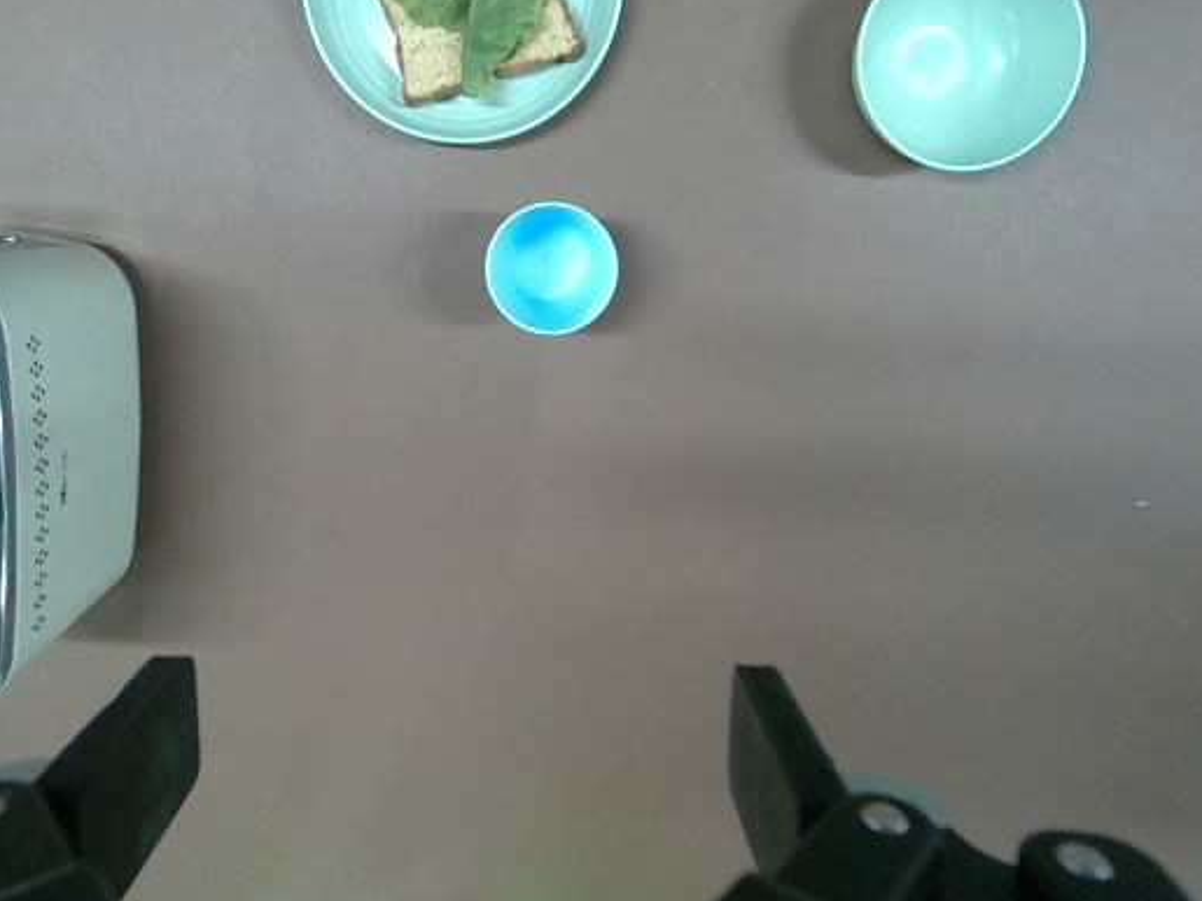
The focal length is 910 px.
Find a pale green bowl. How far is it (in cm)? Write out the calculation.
Position in the image: (969, 52)
Opposite edges: (871, 2), (1069, 101)
Size in the image = sqrt((1069 - 871)^2 + (101 - 2)^2) = 221 px
True size: about 13.4 cm
Distance = focal length * true size / size in the image = 910 * 13.4 / 221 = 55.2 cm
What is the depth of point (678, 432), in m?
0.63
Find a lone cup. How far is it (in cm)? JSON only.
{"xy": [549, 269], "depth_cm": 59.9}
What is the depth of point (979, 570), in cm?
64.4
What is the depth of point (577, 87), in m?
0.56
